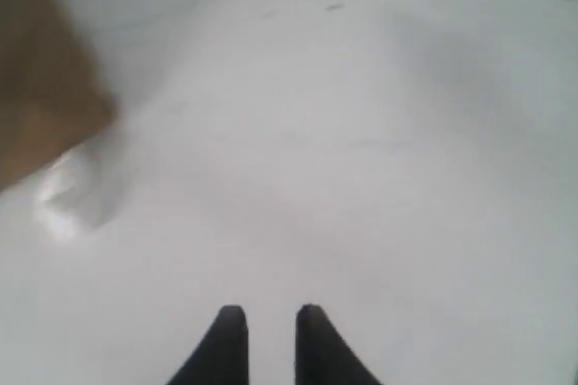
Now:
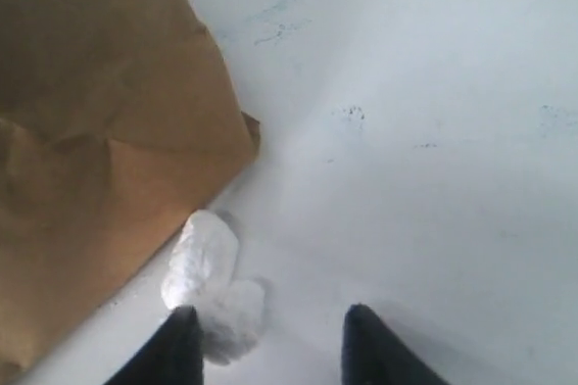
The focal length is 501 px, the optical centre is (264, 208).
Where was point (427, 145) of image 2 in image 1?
[249, 127]
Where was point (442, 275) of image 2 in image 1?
[235, 200]
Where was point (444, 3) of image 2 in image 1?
[285, 42]
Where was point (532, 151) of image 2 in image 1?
[301, 146]
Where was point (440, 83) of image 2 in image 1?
[267, 92]
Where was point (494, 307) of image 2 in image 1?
[256, 221]
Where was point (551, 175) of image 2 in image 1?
[306, 161]
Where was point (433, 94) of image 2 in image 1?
[261, 97]
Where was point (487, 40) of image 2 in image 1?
[301, 74]
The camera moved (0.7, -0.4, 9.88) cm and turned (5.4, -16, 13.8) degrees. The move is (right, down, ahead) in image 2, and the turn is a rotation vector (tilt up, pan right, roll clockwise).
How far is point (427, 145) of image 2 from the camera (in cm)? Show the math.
Same point in image 1: (249, 127)
Lens distortion: small
Without the rotation = (249, 127) rotated by (-5.4, 16, -13.8) degrees = (376, 162)
Disparity in x = 376 - 427 = -51 px
Pixels from centre = 376 - 264 = 112 px
Depth = (focal length * move right - pixels from centre * move ahead) / disparity = (501 * 0.7 - 112 * 9.88) / (-51) = (350.7 - 1106.56) / (-51) = -755.86 / (-51) = 14.8 cm
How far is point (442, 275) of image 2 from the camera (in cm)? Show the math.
Same point in image 1: (235, 200)
Lens distortion: small
Without the rotation = (235, 200) rotated by (-5.4, 16, -13.8) degrees = (380, 238)
Disparity in x = 380 - 442 = -62 px
Pixels from centre = 380 - 264 = 116 px
Depth = (focal length * move right - pixels from centre * move ahead) / disparity = (501 * 0.7 - 116 * 9.88) / (-62) = (350.7 - 1146.08) / (-62) = -795.38 / (-62) = 12.8 cm
